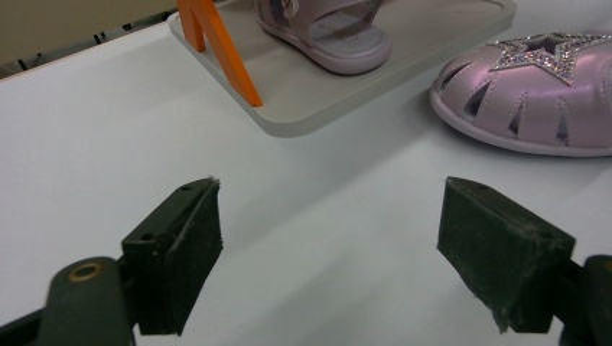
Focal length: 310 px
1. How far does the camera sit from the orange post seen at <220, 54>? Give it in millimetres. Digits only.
208
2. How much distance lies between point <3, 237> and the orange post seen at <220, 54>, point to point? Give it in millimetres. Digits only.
163
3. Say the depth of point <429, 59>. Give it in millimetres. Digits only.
230
